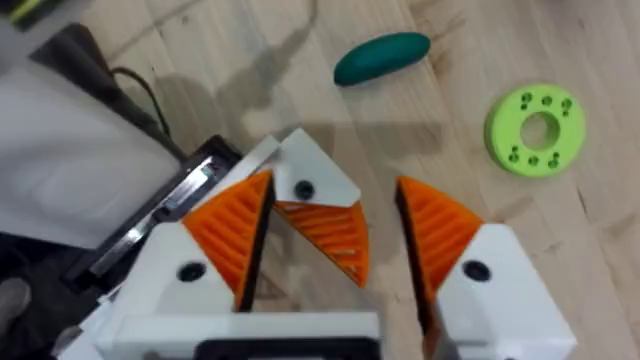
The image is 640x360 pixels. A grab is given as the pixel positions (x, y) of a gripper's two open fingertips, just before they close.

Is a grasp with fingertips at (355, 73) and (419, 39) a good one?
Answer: No

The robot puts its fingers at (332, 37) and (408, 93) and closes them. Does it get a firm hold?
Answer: Yes

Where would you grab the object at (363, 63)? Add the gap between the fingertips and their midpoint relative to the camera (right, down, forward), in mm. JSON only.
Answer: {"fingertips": [[369, 31], [387, 86]], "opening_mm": 53, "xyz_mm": [51, -109, 345]}

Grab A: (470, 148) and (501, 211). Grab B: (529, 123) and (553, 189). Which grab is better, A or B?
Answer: B

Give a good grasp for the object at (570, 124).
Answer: [[502, 177], [508, 83]]

